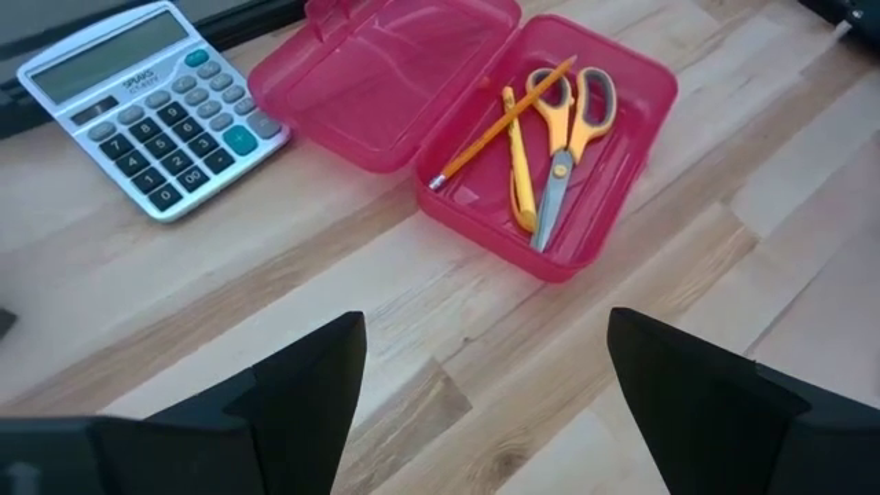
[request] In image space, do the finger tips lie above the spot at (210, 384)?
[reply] yes
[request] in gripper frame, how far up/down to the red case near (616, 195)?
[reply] down: 0.9 inches
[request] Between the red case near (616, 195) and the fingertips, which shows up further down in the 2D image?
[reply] the fingertips
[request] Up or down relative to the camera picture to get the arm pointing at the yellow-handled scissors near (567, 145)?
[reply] up
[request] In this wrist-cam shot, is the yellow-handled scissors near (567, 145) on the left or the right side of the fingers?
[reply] right
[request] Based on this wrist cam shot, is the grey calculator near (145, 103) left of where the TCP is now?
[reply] yes
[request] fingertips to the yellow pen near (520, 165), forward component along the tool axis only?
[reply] 9.5 inches
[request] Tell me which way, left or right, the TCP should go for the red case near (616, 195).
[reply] right
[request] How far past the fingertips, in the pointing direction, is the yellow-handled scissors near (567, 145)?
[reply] 10.7 inches
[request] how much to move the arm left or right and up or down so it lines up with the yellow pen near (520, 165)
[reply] right: 1.8 inches, up: 0.1 inches
